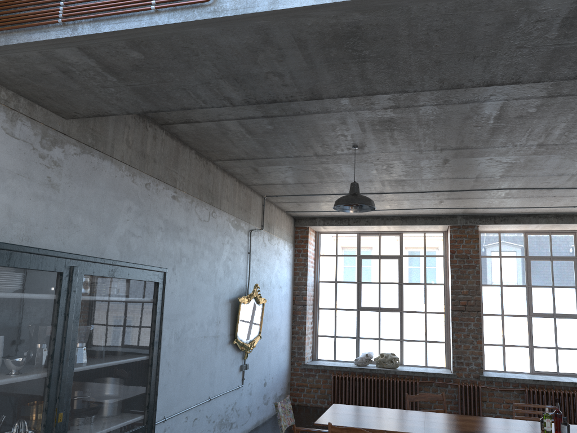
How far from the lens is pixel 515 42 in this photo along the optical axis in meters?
2.64

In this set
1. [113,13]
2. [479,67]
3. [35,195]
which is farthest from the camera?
[35,195]

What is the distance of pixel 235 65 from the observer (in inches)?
118

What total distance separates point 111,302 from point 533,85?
12.5 feet

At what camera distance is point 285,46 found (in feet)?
9.07

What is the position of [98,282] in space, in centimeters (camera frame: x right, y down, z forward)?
(-133, 46, 350)

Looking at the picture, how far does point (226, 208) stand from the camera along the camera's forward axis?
7.20m

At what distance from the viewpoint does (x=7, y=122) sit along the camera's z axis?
3.46m

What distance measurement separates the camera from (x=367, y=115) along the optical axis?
496 centimetres

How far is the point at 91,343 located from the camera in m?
3.42

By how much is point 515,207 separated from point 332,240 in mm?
3989

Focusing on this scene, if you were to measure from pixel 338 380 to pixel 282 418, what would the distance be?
5.11 meters

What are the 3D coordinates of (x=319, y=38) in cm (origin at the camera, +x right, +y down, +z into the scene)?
(16, -95, 267)

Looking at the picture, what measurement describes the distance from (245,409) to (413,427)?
3690mm

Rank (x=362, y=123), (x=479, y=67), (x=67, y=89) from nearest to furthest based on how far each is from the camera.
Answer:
1. (x=479, y=67)
2. (x=67, y=89)
3. (x=362, y=123)

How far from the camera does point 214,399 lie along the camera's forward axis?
6.71m

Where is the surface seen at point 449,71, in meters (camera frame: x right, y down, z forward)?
(0.96, -0.87, 2.99)

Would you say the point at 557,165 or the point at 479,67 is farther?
the point at 557,165

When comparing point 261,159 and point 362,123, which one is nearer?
point 362,123

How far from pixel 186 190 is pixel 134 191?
111 centimetres

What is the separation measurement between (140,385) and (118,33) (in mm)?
2689

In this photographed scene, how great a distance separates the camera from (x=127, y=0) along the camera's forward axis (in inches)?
104

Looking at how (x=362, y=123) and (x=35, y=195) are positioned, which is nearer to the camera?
(x=35, y=195)
